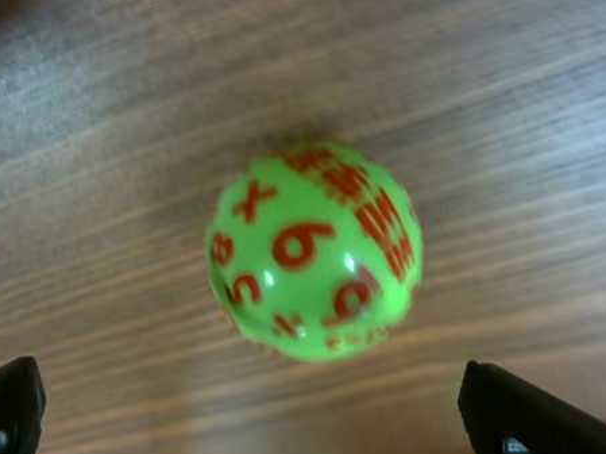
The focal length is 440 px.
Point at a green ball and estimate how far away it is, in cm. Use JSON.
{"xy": [316, 239], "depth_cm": 10.4}
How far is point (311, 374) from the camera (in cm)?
21.7
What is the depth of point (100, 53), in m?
0.140
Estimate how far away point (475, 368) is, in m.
0.091
